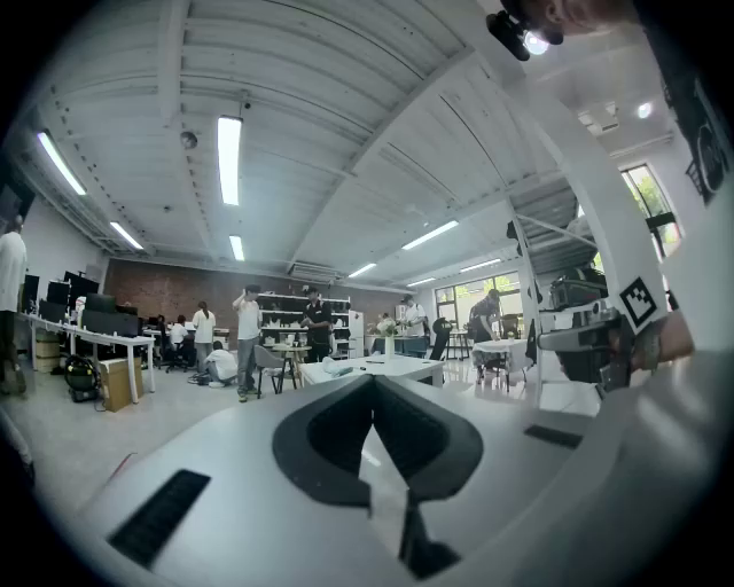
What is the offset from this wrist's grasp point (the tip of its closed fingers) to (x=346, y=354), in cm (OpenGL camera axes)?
(-71.6, -180.9, -484.6)

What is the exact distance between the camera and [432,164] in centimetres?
178.1

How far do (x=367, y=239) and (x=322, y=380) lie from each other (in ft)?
10.88

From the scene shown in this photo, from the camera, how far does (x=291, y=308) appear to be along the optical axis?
172.30 inches

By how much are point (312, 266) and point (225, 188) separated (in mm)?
3288

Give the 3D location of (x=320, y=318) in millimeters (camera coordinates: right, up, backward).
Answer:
(-799, -411, -2680)

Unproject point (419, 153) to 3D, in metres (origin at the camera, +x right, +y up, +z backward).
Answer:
(0.555, 1.602, -1.632)

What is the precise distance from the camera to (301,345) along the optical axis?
2.43m

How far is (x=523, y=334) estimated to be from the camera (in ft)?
13.52

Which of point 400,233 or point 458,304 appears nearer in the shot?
point 400,233

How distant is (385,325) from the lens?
1324mm

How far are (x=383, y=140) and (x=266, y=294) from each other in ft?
13.73

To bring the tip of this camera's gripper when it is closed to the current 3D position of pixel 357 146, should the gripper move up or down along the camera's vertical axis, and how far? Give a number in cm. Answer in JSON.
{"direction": "up", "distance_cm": 165.2}

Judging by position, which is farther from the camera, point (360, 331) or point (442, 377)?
point (360, 331)

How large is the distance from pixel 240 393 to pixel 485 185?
4579 millimetres

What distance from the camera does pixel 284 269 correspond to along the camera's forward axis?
16.158 feet

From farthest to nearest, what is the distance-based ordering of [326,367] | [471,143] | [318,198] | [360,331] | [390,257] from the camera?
1. [360,331]
2. [390,257]
3. [318,198]
4. [471,143]
5. [326,367]

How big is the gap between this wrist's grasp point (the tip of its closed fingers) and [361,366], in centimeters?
108.3

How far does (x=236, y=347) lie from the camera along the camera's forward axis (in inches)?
148.04

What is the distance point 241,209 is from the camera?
228.4 centimetres

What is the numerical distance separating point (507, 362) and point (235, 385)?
13.585 feet

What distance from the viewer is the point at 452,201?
2442 mm

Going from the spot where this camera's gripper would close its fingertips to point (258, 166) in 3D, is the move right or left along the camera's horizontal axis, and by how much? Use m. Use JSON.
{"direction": "left", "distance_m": 1.365}

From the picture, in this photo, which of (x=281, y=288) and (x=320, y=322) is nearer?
(x=320, y=322)

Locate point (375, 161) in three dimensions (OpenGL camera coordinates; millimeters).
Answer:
(57, 1559, -1763)

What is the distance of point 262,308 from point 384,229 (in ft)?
11.51

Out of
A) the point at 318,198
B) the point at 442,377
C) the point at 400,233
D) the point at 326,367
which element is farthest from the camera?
the point at 400,233
